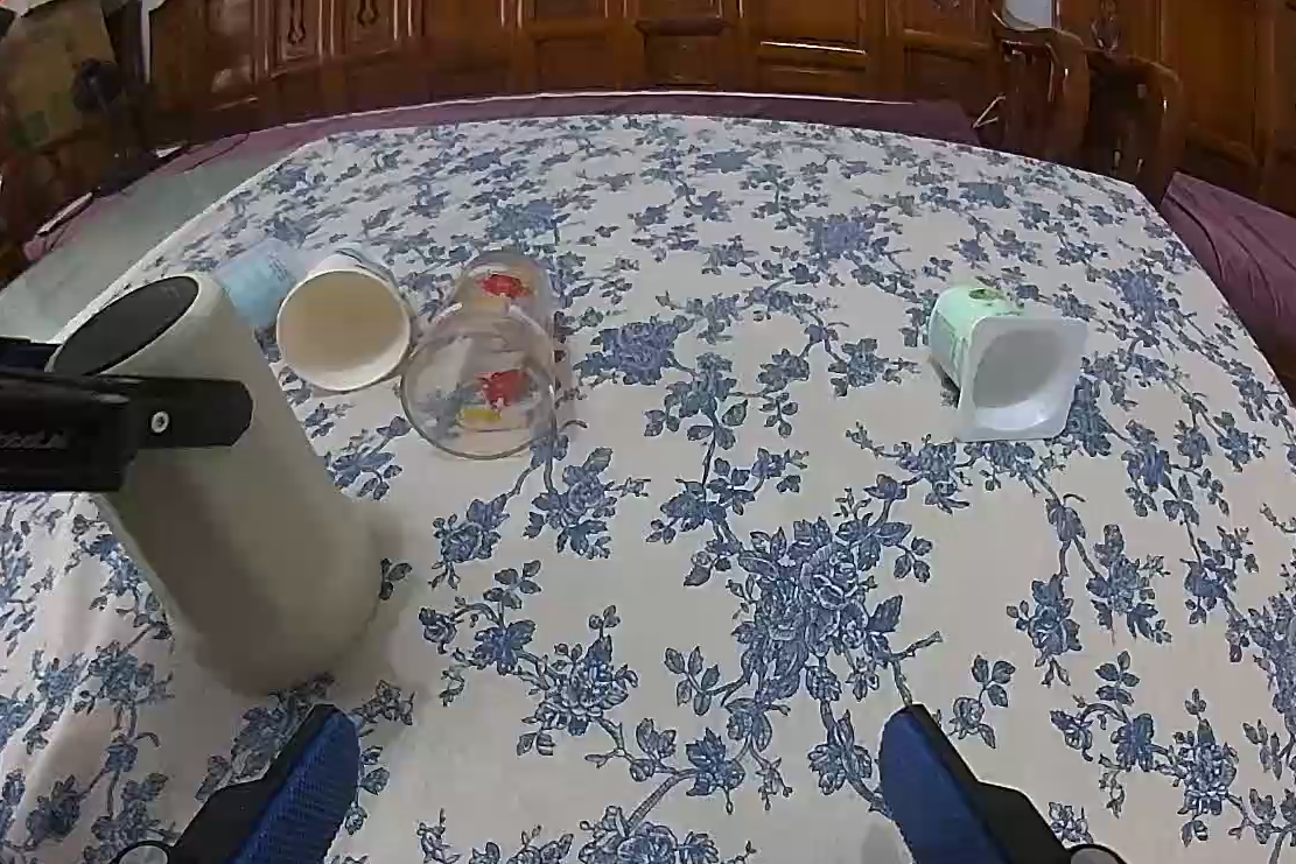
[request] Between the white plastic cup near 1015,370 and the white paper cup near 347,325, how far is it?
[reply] 332 mm
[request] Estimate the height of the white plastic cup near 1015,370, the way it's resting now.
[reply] 59 mm
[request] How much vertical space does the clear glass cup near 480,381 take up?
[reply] 59 mm
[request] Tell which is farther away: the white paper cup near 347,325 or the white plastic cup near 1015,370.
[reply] The white paper cup
